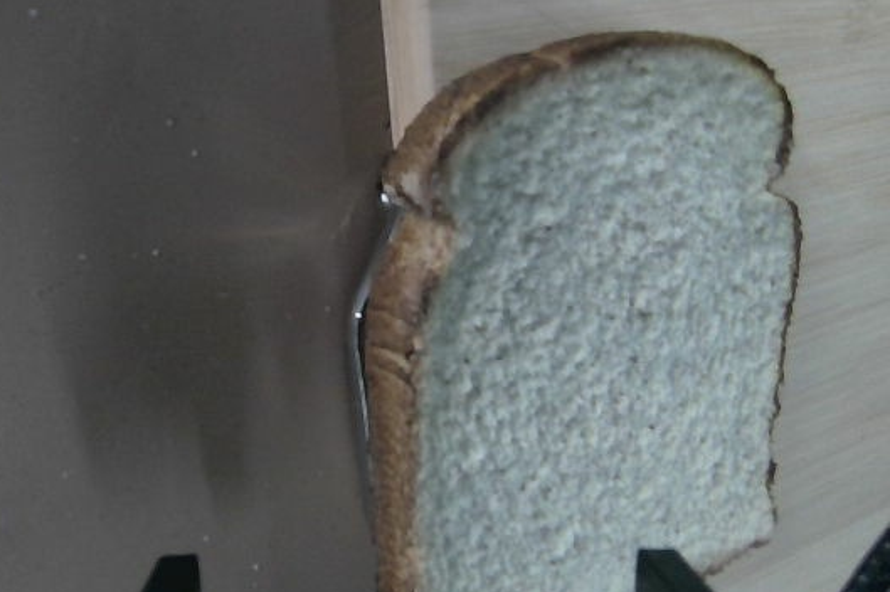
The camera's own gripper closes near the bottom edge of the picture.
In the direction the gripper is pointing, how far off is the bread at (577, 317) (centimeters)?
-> 0.9 centimeters
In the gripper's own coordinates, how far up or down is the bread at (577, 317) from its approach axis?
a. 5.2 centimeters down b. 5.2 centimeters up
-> b. 5.2 centimeters up
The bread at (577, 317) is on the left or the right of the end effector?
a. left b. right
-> b. right
